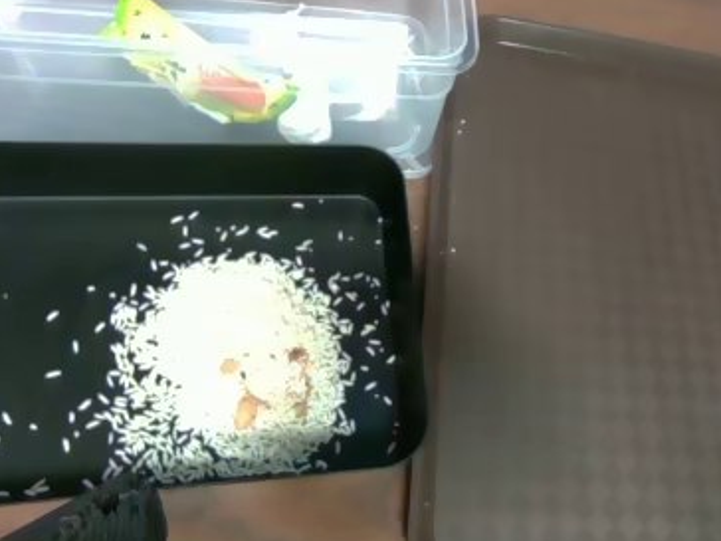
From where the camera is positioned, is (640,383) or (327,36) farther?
(327,36)

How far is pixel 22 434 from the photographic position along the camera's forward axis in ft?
1.126

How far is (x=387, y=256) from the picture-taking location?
39.6cm

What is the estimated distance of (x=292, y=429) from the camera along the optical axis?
347 mm

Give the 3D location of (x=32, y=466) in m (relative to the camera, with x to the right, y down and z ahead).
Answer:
(-0.157, 0.095, 0.337)

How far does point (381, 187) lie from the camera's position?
0.402 metres

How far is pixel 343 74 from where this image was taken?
34.7 cm

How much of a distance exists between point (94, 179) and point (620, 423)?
33.4 cm

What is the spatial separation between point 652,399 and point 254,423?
229 mm

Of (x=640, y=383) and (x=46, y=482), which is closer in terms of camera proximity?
(x=46, y=482)

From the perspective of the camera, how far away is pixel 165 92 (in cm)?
36.8

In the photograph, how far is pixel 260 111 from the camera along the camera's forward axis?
15.13 inches

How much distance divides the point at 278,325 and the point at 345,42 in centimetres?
21.4

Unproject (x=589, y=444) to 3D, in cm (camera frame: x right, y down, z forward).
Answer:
(13.0, 10.0, 35.1)

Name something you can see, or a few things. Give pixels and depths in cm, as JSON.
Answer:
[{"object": "rice", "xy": [228, 385], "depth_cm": 35.5}, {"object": "snack wrapper", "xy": [179, 56], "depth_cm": 33.8}]

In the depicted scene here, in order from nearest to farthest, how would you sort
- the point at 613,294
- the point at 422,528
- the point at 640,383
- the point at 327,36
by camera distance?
the point at 422,528 → the point at 640,383 → the point at 613,294 → the point at 327,36

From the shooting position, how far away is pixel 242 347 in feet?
1.195

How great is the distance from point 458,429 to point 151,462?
0.519 ft
